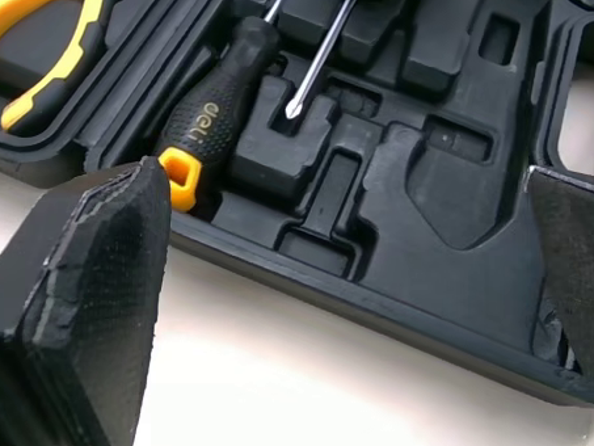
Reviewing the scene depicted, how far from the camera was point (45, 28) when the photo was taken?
0.668 feet

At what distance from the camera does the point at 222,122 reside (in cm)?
18.4

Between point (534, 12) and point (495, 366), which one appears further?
point (534, 12)

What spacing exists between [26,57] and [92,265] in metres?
0.169

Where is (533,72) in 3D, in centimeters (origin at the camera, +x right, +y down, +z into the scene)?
(10.2, -6.5, 21.5)

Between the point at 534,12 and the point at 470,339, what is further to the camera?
the point at 534,12

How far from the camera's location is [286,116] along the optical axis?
196 mm

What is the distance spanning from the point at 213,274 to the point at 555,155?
0.134 meters

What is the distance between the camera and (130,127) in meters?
0.180

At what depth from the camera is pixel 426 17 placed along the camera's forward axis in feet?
0.723

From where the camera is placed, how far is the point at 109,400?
2.63 inches

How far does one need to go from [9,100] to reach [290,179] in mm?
113

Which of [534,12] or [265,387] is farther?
[534,12]

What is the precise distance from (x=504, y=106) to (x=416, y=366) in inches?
4.53

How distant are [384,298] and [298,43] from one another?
118 millimetres

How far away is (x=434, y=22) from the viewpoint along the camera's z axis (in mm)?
219

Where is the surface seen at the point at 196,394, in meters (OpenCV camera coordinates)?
(-0.033, 0.056, 0.172)

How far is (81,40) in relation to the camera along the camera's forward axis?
191 mm

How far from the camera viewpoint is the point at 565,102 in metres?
0.196

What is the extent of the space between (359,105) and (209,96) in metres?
0.067

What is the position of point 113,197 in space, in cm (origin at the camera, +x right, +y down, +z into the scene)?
(-2.6, -0.4, 7.4)
